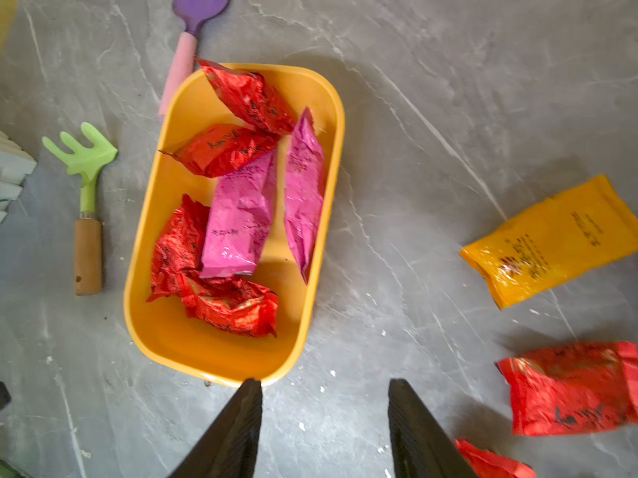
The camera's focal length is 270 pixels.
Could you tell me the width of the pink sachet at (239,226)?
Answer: 57 mm
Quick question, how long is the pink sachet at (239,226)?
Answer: 104 mm
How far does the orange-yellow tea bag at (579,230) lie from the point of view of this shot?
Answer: 197 mm
